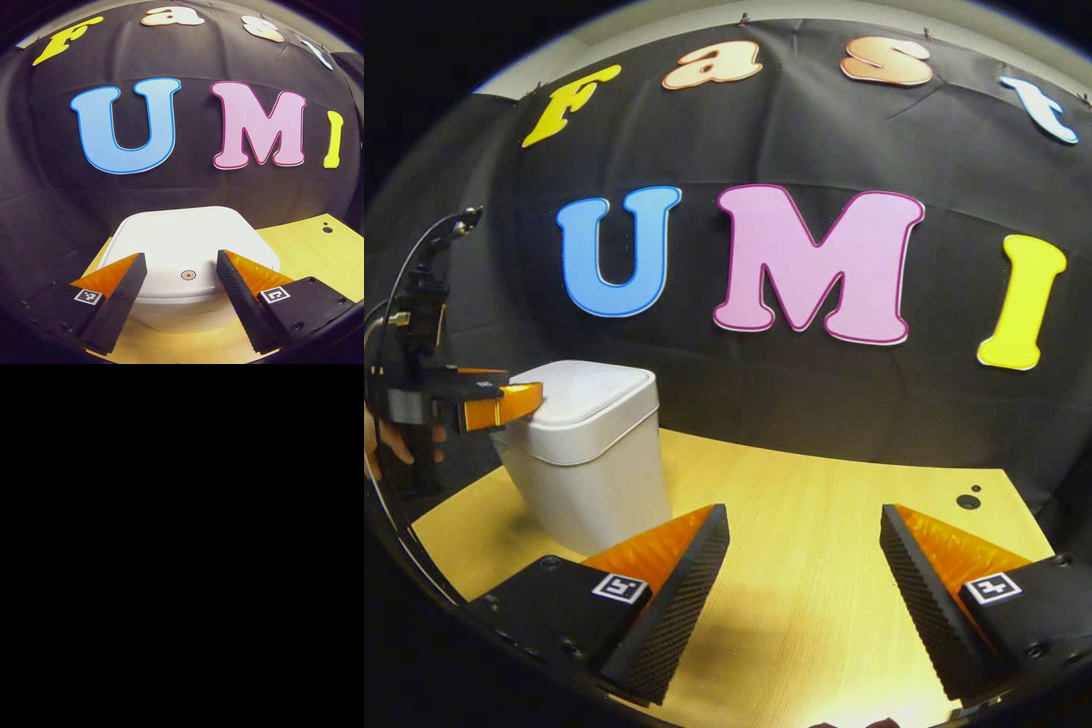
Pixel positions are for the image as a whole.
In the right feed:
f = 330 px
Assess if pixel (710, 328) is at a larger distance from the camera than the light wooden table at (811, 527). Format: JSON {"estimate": true}
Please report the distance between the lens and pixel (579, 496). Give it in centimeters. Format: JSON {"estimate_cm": 30.2}
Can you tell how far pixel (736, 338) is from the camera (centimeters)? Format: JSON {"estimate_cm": 60.2}
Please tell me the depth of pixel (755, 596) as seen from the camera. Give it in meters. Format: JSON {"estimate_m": 0.326}
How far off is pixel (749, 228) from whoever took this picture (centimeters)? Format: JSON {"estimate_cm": 50.7}
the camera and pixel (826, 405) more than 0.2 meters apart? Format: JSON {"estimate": true}
